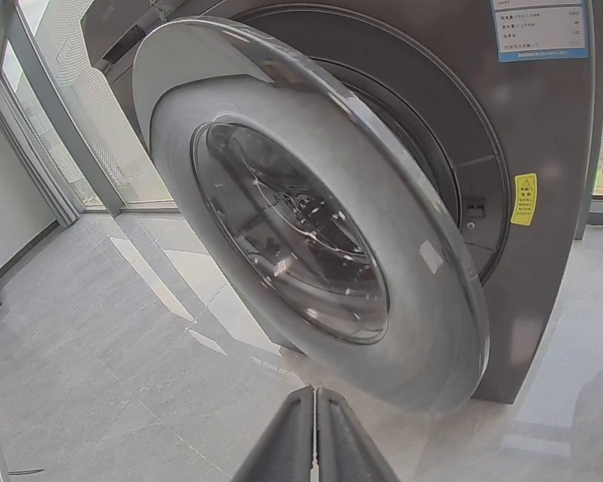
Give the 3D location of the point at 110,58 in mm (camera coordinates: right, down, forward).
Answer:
(-278, -262, 351)

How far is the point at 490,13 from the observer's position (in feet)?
0.500

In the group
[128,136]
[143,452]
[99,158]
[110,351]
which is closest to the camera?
[143,452]

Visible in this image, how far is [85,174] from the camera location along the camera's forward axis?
2134mm

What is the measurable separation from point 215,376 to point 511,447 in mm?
724

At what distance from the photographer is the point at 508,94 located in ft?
0.601

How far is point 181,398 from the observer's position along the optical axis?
764 millimetres

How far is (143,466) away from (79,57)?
6.783ft

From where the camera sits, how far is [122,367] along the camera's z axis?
934 mm

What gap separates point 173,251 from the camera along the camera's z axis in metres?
1.471

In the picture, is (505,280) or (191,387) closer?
(505,280)

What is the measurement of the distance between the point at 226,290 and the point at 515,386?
92.0 centimetres

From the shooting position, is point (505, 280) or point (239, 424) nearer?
point (505, 280)

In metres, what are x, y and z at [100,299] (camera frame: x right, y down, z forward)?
(-1.026, 0.304, 1.368)

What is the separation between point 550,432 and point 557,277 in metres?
0.396

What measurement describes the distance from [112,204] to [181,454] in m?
2.334

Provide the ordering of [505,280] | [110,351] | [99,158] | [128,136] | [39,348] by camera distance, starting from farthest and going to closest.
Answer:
[99,158] → [128,136] → [39,348] → [110,351] → [505,280]

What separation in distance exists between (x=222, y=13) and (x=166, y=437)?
2.943 feet

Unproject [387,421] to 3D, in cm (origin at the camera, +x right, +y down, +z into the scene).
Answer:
(17.3, 37.0, 55.2)

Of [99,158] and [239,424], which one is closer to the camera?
[239,424]

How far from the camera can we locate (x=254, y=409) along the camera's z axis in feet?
2.208

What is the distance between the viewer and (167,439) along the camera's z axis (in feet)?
2.187

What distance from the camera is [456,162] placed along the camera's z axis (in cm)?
24.8
